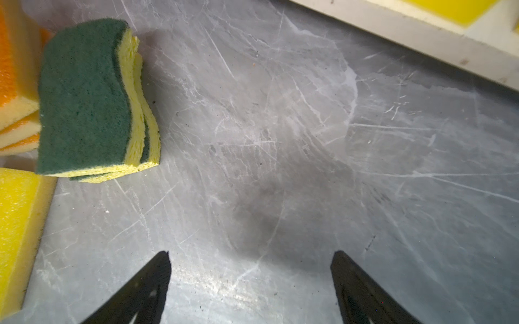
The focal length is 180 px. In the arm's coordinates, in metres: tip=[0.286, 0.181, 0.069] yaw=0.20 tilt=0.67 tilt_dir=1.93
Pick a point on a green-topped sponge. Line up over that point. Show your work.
Green-topped sponge: pixel (90, 110)
Where the gripper would land: (260, 236)
Gap right in the image ≈ -0.115 m
Gap up in the image ≈ 0.087 m
Image right, in the arm's axes = (cos(yaw), sin(yaw)) = (cos(0.20), sin(0.20)) = (0.980, 0.199)
Image up, in the arm's axes = (-sin(yaw), cos(yaw)) = (-0.199, 0.980)
Move = gap right × image right + gap up × image up = -0.115 × (0.980, 0.199) + 0.087 × (-0.199, 0.980) = (-0.130, 0.062) m
New position = tip + move = (0.286, 0.181) + (-0.130, 0.062) = (0.156, 0.243) m
Length of the move = √((-0.130)² + 0.062²) = 0.144 m
Lined up already (within 0.02 m)? 0.144 ≥ 0.02, so no
